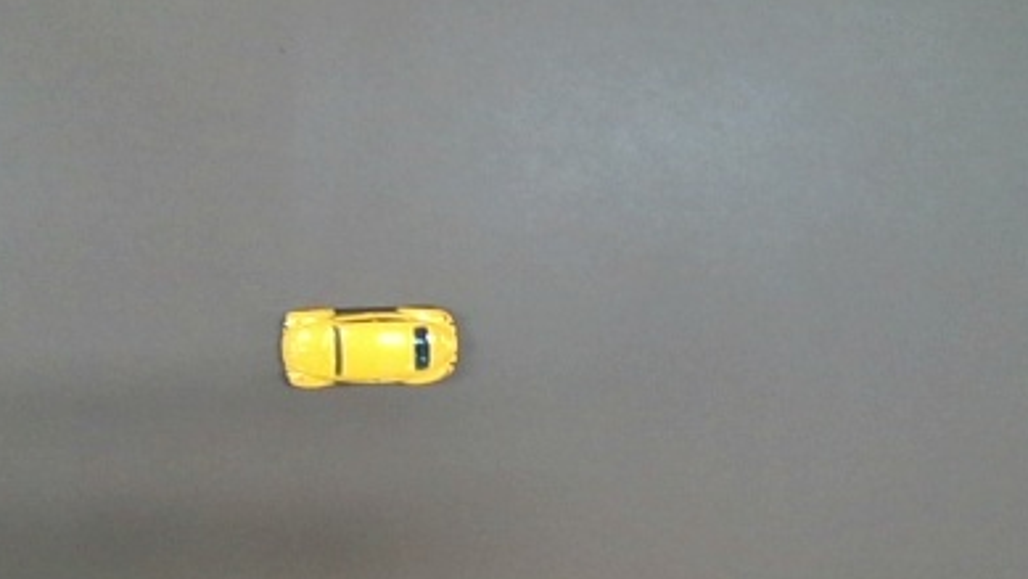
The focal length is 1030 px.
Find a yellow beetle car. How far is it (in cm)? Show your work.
Position in the image: (403, 342)
Endpoints: (281, 347), (455, 347)
Span in the image = 455 - 281 = 174 px
Physical span ≈ 10.3 cm
Distance = focal length × physical span / span in the image = 1030 × 10.3 / 174 = 61.0 cm
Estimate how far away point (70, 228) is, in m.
0.625
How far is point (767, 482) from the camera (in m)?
0.638
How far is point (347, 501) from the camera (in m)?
0.645
